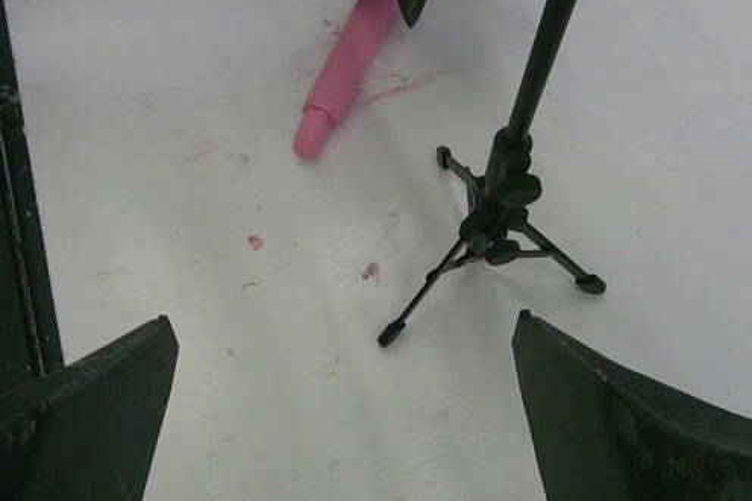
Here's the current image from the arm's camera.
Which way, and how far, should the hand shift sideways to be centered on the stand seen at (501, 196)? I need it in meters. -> 0.073 meters to the right.
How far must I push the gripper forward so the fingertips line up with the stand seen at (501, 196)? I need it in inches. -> Approx. 5.1 inches.
